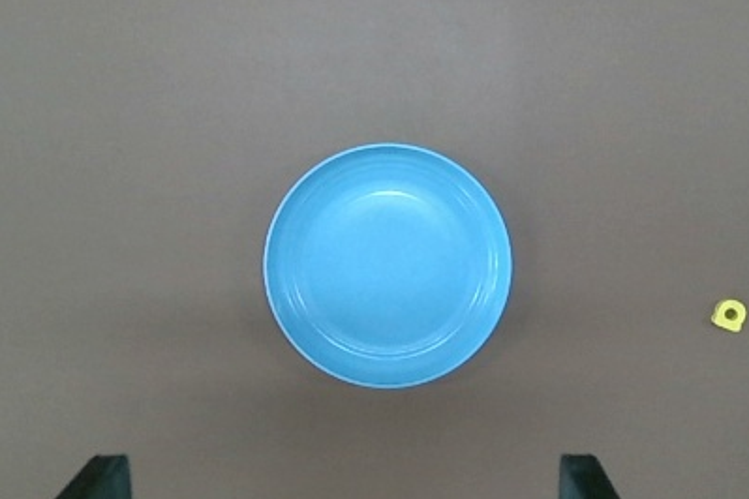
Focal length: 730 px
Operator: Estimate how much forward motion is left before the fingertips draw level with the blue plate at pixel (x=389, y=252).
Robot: Around 0.432 meters to go.
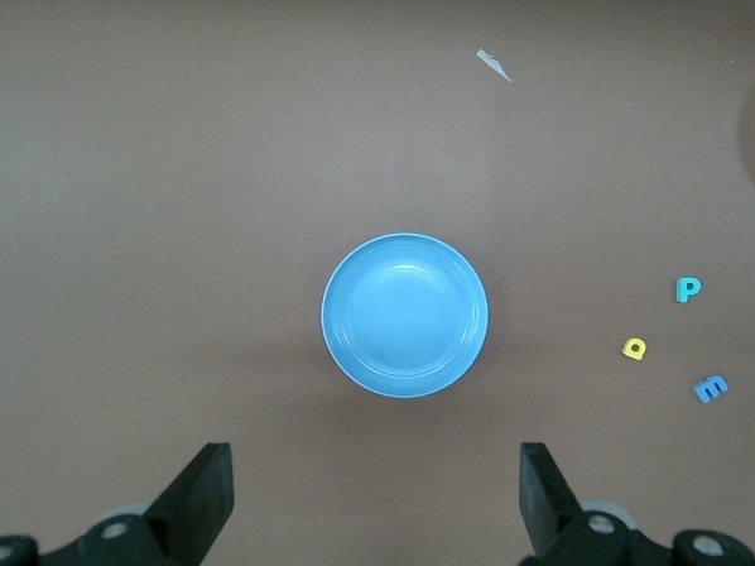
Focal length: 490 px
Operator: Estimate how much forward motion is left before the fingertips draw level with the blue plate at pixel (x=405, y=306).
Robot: Around 0.432 meters to go.
